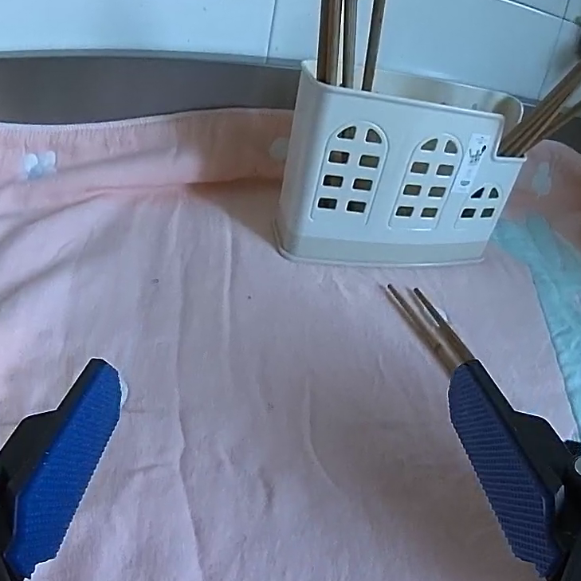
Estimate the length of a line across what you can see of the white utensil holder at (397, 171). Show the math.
True span ~ 15.5 cm
Opposite edges: (390, 264), (414, 76)
Apparent span = sqrt((414 - 390)**2 + (264 - 76)**2) = 190 px
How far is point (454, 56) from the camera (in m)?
0.475
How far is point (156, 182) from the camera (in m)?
0.421
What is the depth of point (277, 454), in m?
0.243
